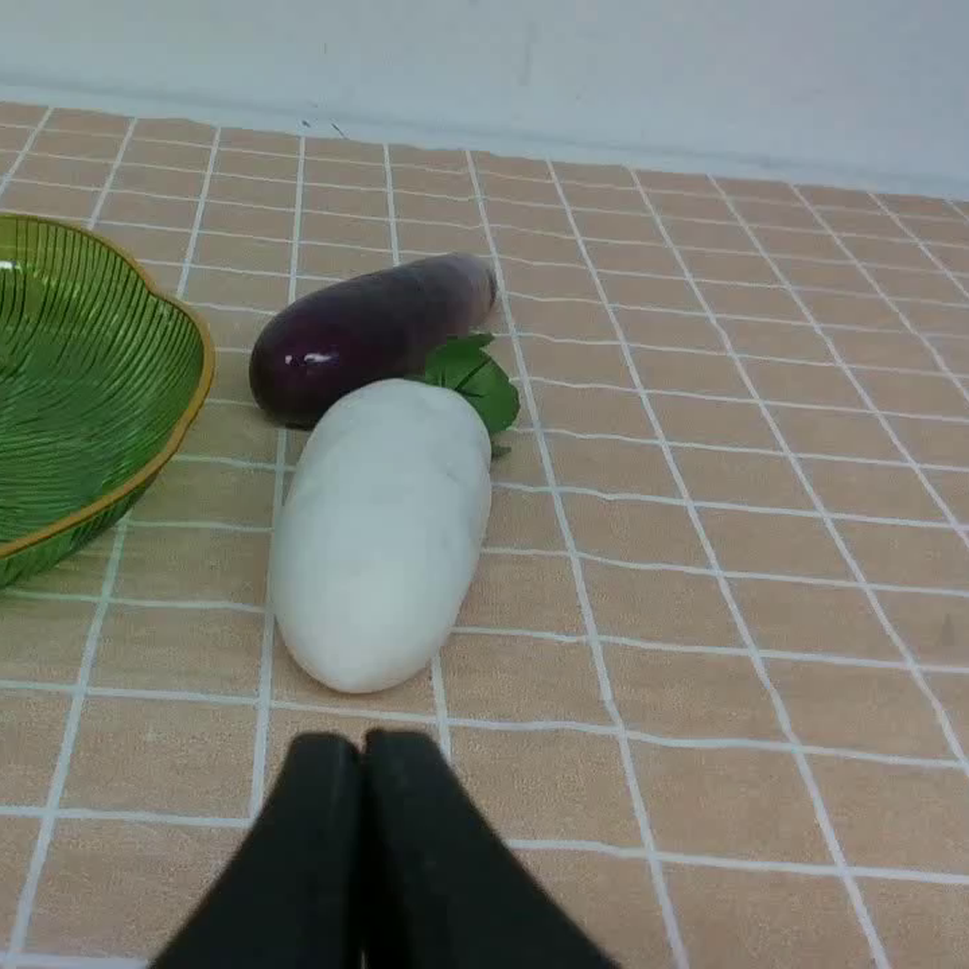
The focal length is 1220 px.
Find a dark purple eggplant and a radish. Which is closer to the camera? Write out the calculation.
Dark purple eggplant: pixel (353, 338), depth ≈ 43.2 cm
Radish: pixel (382, 520), depth ≈ 32.3 cm
Depths: 32.3 < 43.2
Closer to the camera: radish
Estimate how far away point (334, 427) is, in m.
0.364
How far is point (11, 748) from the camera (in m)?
0.307
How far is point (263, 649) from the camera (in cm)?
34.5
